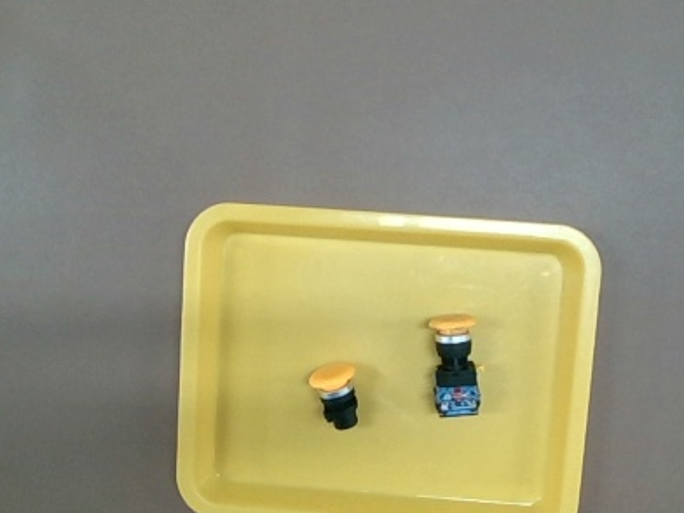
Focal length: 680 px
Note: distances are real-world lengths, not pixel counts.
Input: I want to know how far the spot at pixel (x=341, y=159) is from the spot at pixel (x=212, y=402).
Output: Just about 232 mm.
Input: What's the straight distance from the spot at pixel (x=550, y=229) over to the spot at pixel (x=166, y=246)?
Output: roughly 319 mm
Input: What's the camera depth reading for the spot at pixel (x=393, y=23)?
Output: 558 mm.
